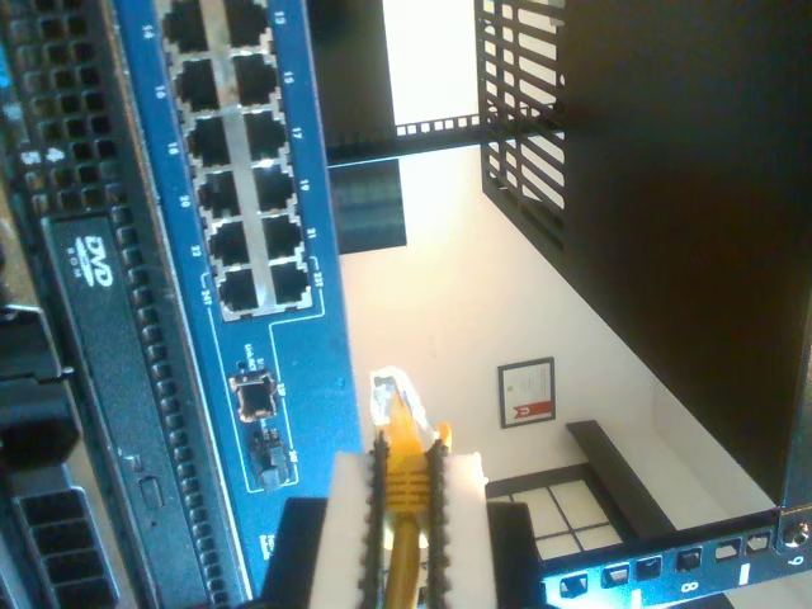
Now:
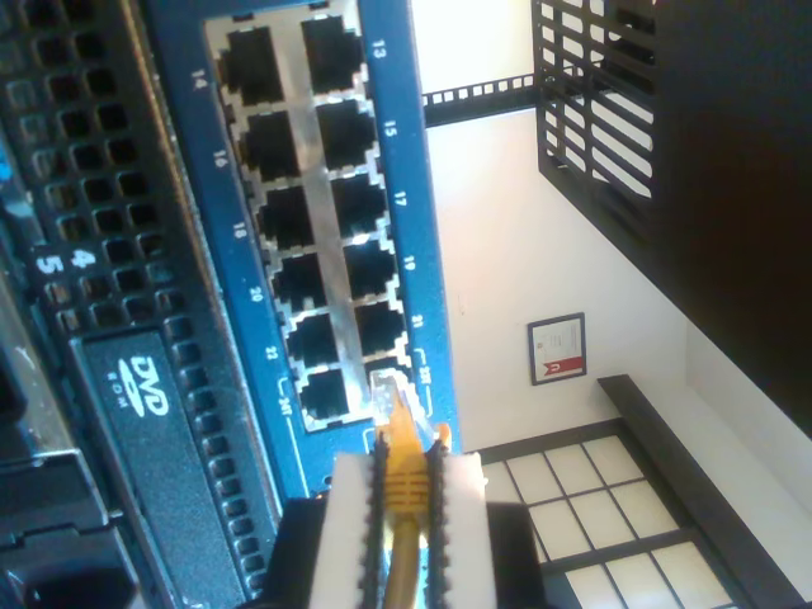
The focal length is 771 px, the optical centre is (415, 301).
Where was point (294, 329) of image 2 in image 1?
[215, 232]
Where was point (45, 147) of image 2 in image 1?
[33, 70]
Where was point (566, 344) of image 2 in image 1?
[536, 388]
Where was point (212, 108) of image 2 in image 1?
[156, 53]
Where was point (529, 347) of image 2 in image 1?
[500, 389]
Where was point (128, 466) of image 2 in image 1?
[80, 327]
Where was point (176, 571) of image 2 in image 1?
[114, 423]
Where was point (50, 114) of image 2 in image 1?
[39, 46]
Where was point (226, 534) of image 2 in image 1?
[154, 394]
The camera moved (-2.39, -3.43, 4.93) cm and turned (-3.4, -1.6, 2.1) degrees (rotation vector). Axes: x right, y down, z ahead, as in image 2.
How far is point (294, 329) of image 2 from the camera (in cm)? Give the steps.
Same point in image 1: (215, 232)
Lens distortion: small
With the camera's turn undone = (215, 232) rotated by (3.4, 1.6, -2.1) degrees = (233, 193)
Disparity in y = 193 - 329 = -136 px
Pixels from centre = 193 - 301 = -108 px
Depth = (focal length · move down - pixels from centre · move ahead) / disparity = (771 · (-3.43) - (-108) · 4.93) / (-136) = (-2644.53 - (-532.44)) / (-136) = -2112.09 / (-136) = 15.5 cm
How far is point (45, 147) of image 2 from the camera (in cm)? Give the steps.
Same point in image 1: (33, 70)
Lens distortion: small
With the camera's turn undone = (33, 70) rotated by (3.4, 1.6, -2.1) degrees = (43, 37)
Disparity in y = 37 - 147 = -110 px
Pixels from centre = 37 - 301 = -264 px
Depth = (focal length · move down - pixels from centre · move ahead) / disparity = (771 · (-3.43) - (-264) · 4.93) / (-110) = (-2644.53 - (-1301.52)) / (-110) = -1343.01 / (-110) = 12.2 cm
